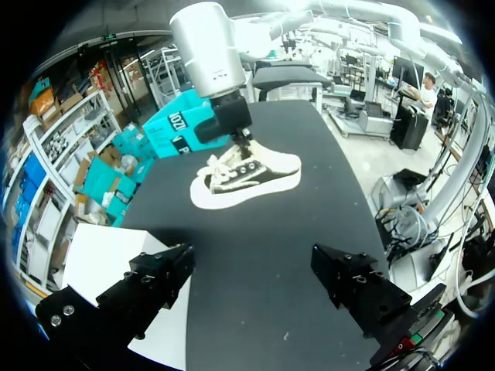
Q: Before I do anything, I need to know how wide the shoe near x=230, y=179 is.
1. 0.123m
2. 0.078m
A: 1
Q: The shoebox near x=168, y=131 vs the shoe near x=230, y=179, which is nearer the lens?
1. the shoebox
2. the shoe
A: 2
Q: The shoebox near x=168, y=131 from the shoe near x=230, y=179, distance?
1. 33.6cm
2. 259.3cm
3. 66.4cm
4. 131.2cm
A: 1
